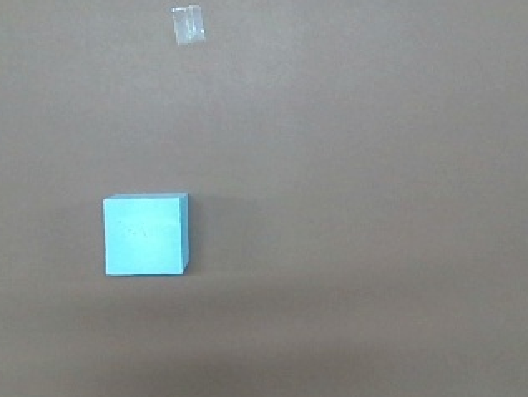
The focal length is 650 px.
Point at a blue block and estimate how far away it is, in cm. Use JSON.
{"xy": [146, 226], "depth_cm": 50.5}
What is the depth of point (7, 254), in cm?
56.0
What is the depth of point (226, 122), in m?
0.546
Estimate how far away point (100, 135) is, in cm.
54.6
